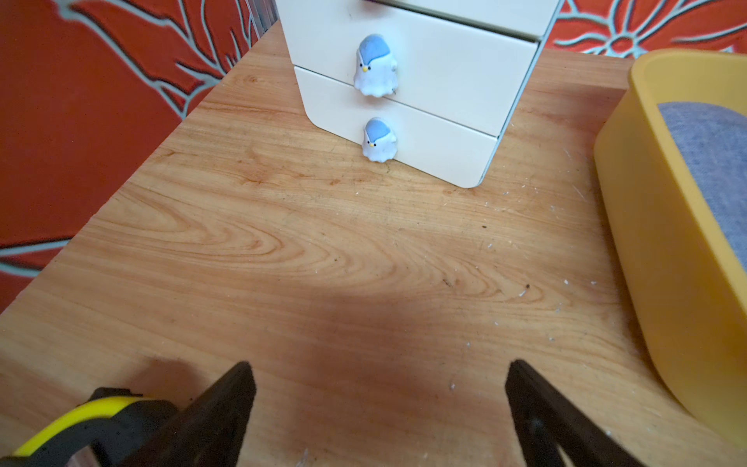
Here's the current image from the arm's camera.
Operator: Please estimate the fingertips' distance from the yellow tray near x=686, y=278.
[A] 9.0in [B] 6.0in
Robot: [B]
